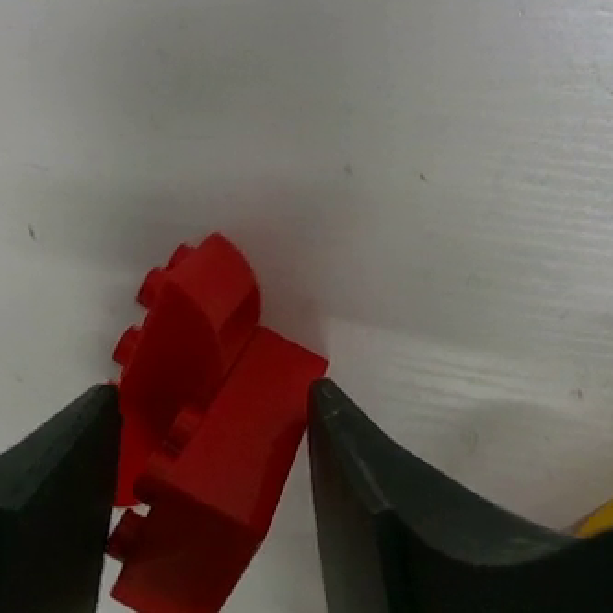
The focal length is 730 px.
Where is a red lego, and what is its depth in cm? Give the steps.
Pixel: (212, 411)
Opposite edges: (133, 608), (251, 275)
Size in pixels = √((251 − 133)² + (608 − 275)²) = 353 px
Actual size ≈ 7.3 cm
Depth = focal length × actual size / size in pixels = 730 × 7.3 / 353 = 15.1 cm
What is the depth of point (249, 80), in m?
0.15
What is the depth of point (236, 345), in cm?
15.9
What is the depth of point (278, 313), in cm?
17.3
